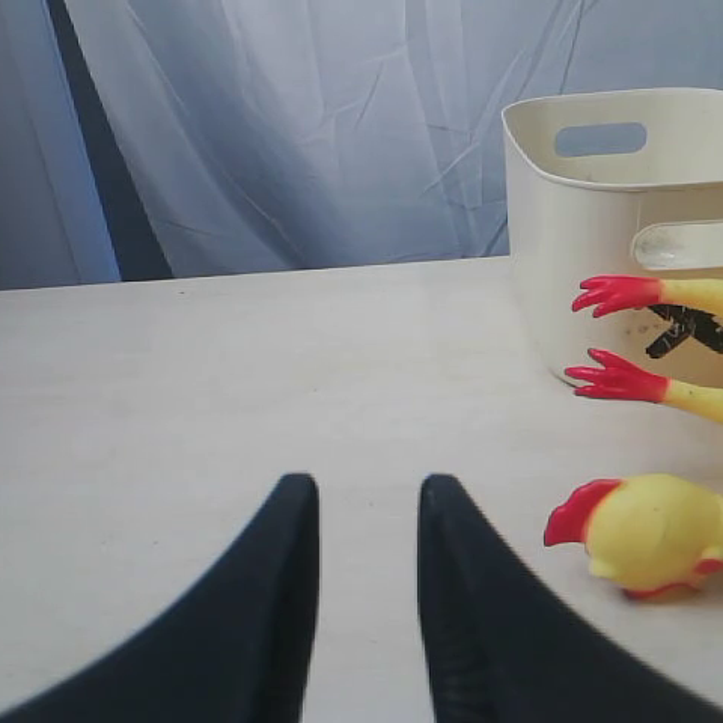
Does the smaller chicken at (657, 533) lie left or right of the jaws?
Easy: right.
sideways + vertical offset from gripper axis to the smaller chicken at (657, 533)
It's 12.0 centimeters right and 11.6 centimeters down.
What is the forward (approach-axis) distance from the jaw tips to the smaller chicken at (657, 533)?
Roughly 15.9 centimeters ahead of the tips.
